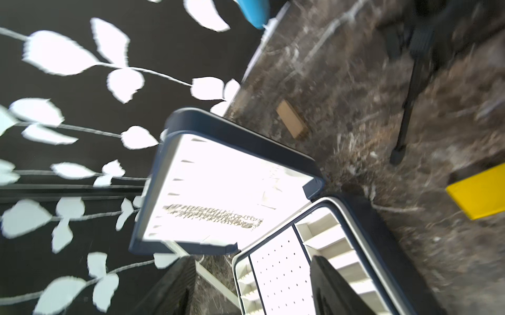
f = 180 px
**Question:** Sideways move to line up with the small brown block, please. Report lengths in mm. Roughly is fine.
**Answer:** 70 right

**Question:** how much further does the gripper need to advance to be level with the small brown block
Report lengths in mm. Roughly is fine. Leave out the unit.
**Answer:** 236

